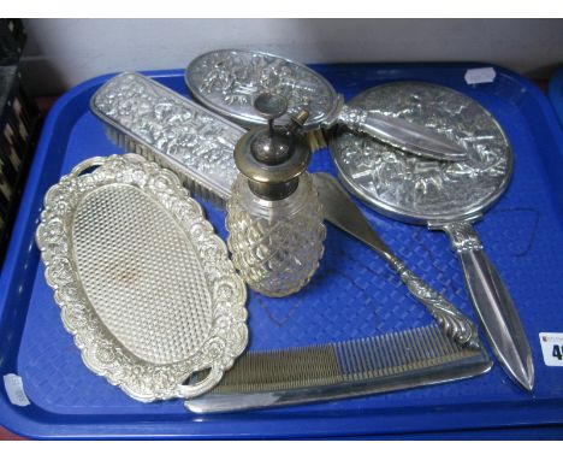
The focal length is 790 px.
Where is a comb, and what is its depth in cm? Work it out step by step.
Position in the image: (343, 370)
Opposite edges: (184, 404), (483, 351)
Size in pixels = √((483 - 184)² + (404 - 351)²) = 304 px
Actual size ≈ 18.7 cm
Depth = focal length · actual size / size in pixels = 790 · 18.7 / 304 = 48.6 cm
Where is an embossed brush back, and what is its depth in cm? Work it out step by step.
Position in the image: (170, 133)
Opposite edges: (101, 87), (236, 175)
Size in pixels = √((236 - 101)² + (175 - 87)²) = 161 px
Actual size ≈ 11.3 cm
Depth = focal length · actual size / size in pixels = 790 · 11.3 / 161 = 55.4 cm
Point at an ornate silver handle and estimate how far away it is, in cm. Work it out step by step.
Position in the image: (492, 304)
Opposite edges: (456, 222), (531, 389)
Size in pixels = √((531 - 456)² + (389 - 222)²) = 183 px
Actual size ≈ 11.6 cm
Depth = focal length · actual size / size in pixels = 790 · 11.6 / 183 = 50.1 cm
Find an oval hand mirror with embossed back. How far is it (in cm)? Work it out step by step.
Position in the image: (443, 193)
Opposite edges: (385, 84), (532, 385)
Size in pixels = √((532 - 385)² + (385 - 84)²) = 335 px
Actual size ≈ 23.3 cm
Depth = focal length · actual size / size in pixels = 790 · 23.3 / 335 = 54.9 cm
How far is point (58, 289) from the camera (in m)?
0.514
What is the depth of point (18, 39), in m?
0.564
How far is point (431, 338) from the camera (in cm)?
49.8
